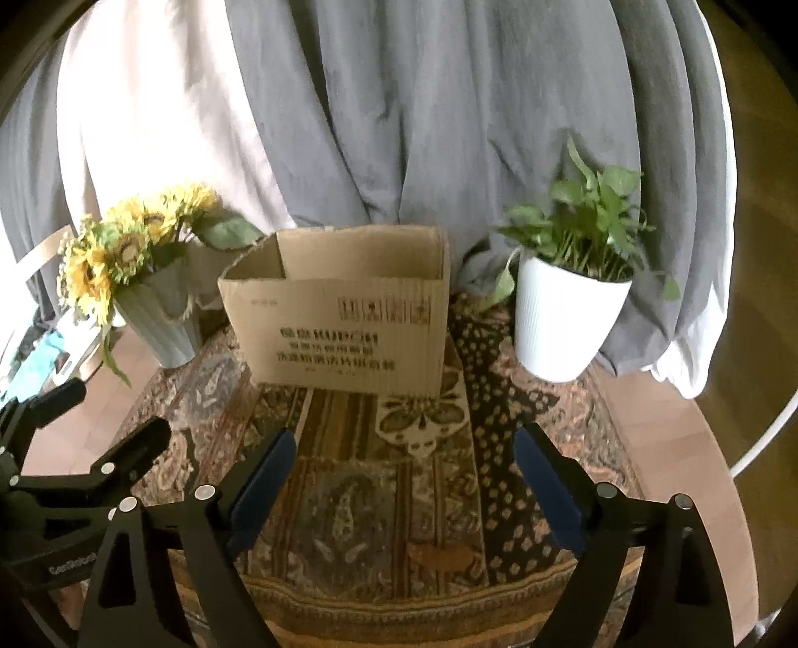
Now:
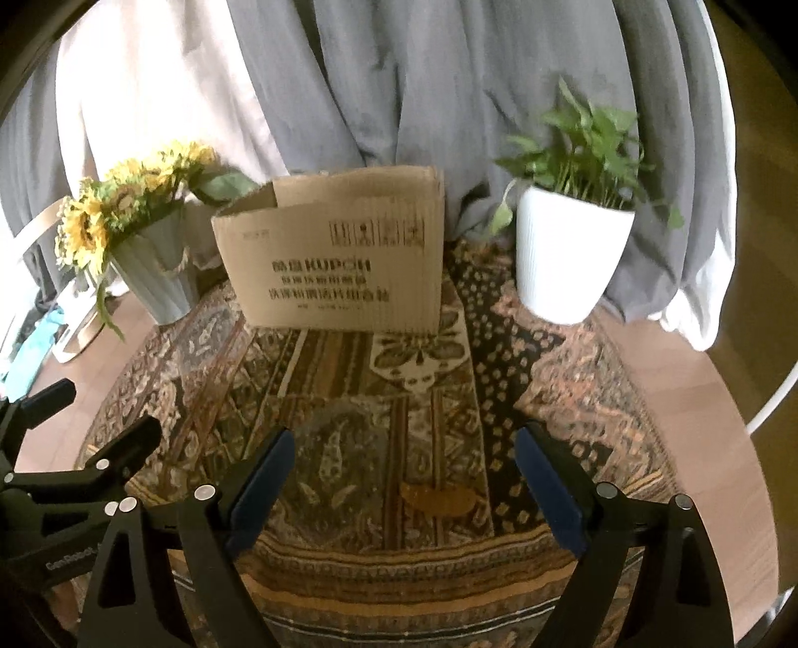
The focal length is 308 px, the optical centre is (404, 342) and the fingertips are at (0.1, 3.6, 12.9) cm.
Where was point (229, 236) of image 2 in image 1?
[237, 299]
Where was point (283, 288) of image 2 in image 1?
[290, 352]
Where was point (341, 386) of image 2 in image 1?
[349, 449]
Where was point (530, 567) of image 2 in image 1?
[520, 611]
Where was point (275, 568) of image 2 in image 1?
[296, 615]
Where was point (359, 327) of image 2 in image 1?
[364, 390]
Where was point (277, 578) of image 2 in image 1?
[298, 624]
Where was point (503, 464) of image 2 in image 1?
[498, 523]
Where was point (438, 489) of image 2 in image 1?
[439, 547]
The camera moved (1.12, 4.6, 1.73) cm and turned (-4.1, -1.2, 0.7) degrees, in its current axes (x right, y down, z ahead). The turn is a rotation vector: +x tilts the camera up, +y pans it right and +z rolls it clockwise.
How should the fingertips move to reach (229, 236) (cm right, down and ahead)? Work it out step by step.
Same point in image 1: (237, 299)
Lens distortion: too large to triangulate
Depth by eye ≈ 25.8 cm
Right of the camera ≈ -17.5 cm
Down from the camera ≈ -10.6 cm
Offset = (right, down, depth) - fingertips = (-17.5, -10.6, 25.8) - (0.1, 3.6, 12.9) = (-17.6, -14.2, 12.9) cm
Between the fingers? no
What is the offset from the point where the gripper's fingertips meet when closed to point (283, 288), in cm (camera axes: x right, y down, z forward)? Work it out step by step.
Same point in image 1: (290, 352)
Lens distortion: too large to triangulate
Depth by eye ≈ 30.1 cm
Right of the camera ≈ -12.7 cm
Down from the camera ≈ -5.6 cm
Offset = (right, down, depth) - fingertips = (-12.7, -5.6, 30.1) - (0.1, 3.6, 12.9) = (-12.8, -9.2, 17.2) cm
Between the fingers? no
